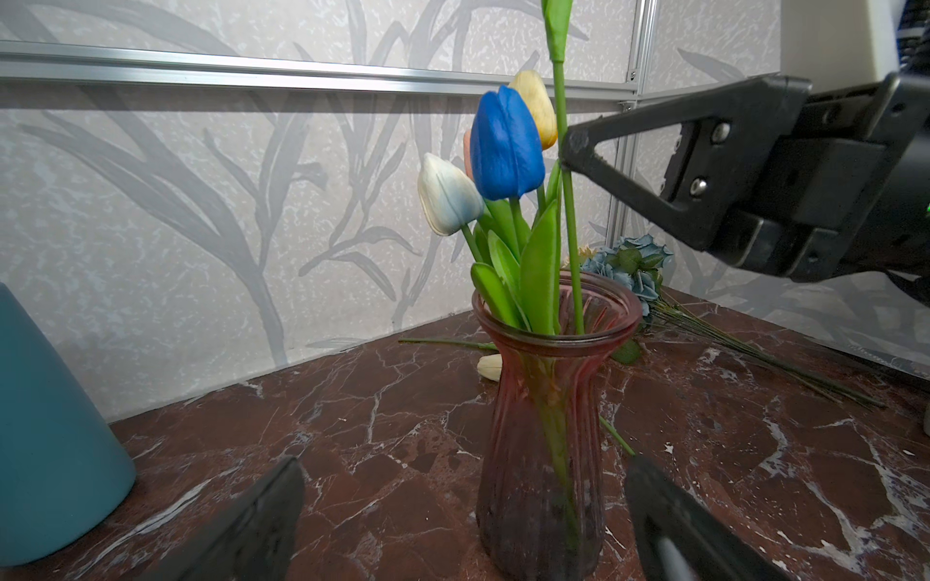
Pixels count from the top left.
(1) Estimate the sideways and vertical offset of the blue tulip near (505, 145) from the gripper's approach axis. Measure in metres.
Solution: Right by 0.016 metres; up by 0.077 metres.
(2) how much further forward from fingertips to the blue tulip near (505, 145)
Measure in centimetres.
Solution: ~7.5 centimetres.
